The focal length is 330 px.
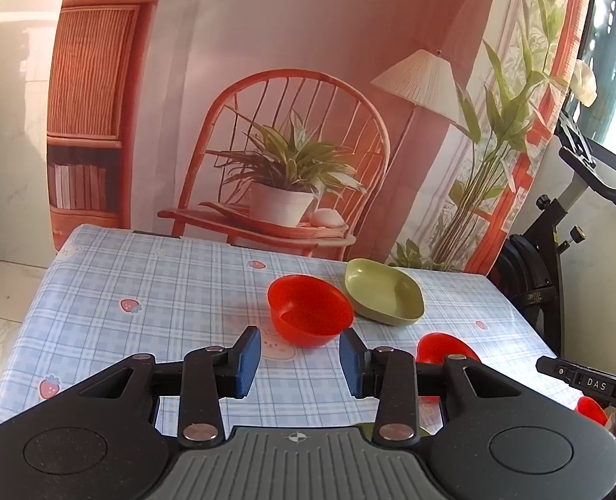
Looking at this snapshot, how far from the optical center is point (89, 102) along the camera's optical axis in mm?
487

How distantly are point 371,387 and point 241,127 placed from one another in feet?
1.976

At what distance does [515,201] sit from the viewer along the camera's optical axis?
86.6 cm

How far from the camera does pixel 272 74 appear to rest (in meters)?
0.557

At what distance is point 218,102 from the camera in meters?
0.566

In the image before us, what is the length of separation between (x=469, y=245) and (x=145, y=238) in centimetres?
86.5

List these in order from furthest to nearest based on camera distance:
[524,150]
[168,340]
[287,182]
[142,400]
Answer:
[524,150], [287,182], [168,340], [142,400]

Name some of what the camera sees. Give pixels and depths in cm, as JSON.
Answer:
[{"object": "green plate", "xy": [382, 291], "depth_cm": 60.1}, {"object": "red bowl", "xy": [310, 310], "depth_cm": 47.5}, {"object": "blue checked cloth", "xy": [162, 293], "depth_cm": 43.2}]

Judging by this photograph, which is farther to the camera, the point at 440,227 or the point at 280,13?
the point at 440,227

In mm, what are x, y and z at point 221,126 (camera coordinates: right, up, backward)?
(-165, 239, -596)

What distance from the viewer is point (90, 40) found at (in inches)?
16.54

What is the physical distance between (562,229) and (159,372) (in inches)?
48.00

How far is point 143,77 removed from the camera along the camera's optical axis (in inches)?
19.56

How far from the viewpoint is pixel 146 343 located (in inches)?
13.86

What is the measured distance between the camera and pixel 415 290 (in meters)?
0.585

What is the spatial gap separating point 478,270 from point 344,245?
49.0 cm

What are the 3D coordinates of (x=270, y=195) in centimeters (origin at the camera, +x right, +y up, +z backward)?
(-8.1, 11.6, -70.4)
